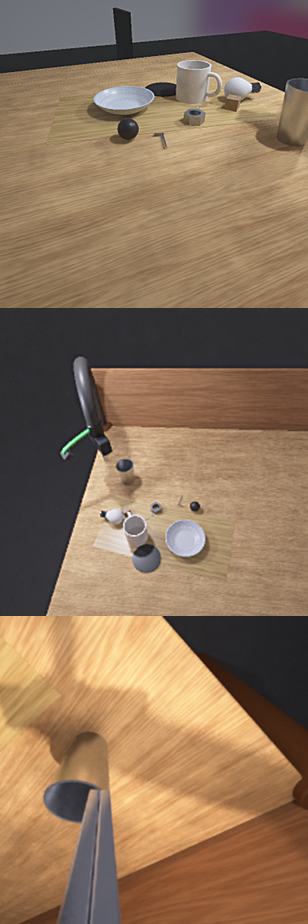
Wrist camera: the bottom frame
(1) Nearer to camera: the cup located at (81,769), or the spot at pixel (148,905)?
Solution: The cup located at (81,769).
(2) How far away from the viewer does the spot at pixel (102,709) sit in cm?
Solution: 24.4 centimetres.
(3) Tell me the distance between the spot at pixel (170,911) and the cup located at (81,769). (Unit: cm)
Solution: 40.6 centimetres.
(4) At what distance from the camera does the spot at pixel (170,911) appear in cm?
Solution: 45.9 centimetres.
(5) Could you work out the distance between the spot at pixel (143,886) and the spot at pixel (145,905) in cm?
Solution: 4.2 centimetres.
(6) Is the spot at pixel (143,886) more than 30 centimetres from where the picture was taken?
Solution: Yes.
